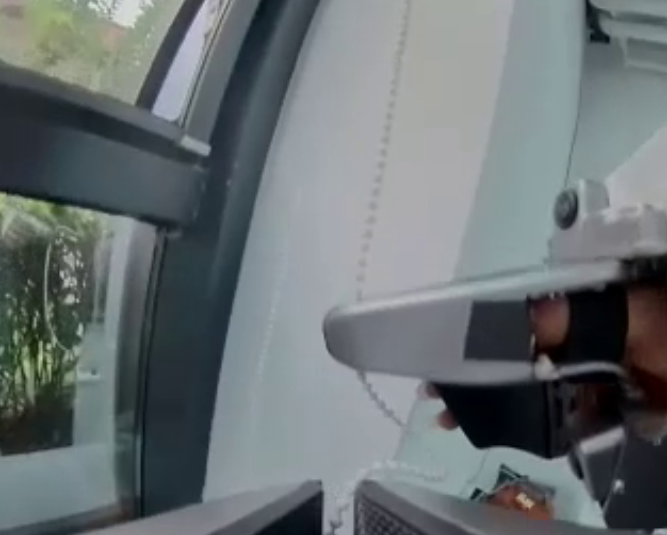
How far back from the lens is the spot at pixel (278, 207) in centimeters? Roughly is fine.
33
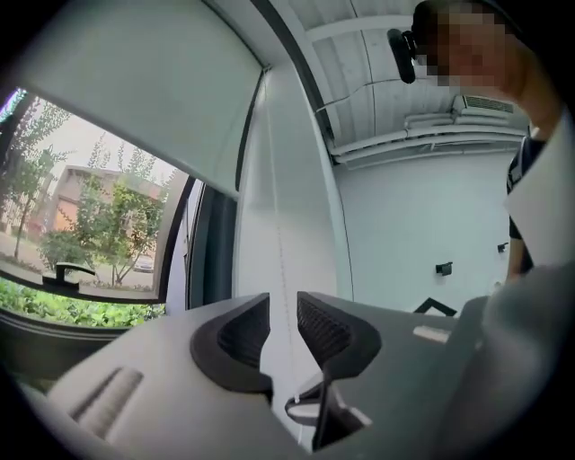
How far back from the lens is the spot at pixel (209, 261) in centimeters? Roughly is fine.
28
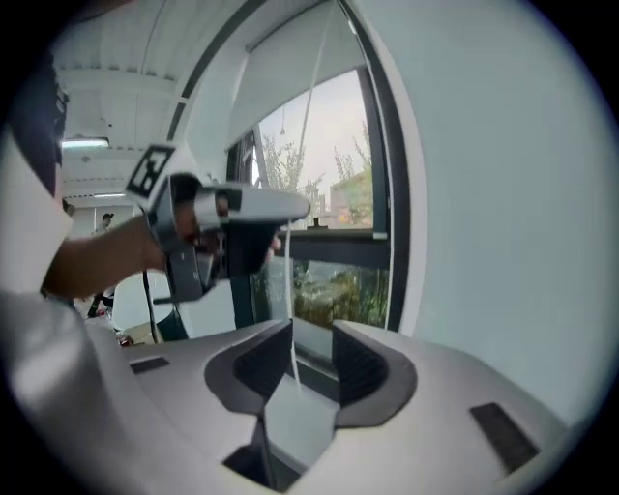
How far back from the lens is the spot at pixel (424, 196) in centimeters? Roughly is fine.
22
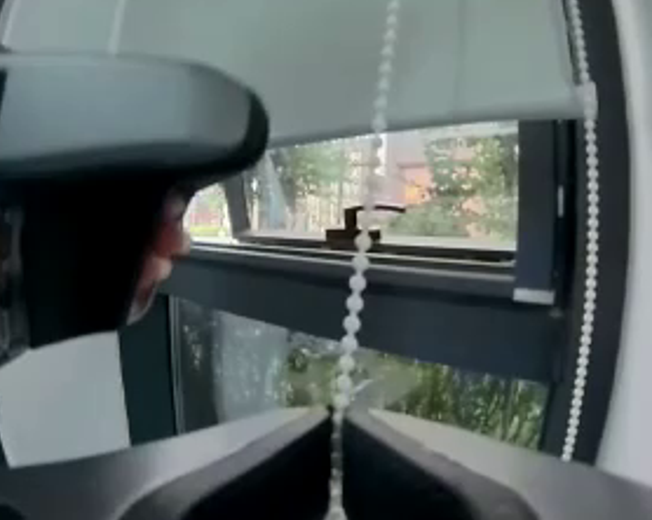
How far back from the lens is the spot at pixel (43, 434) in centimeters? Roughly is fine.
56
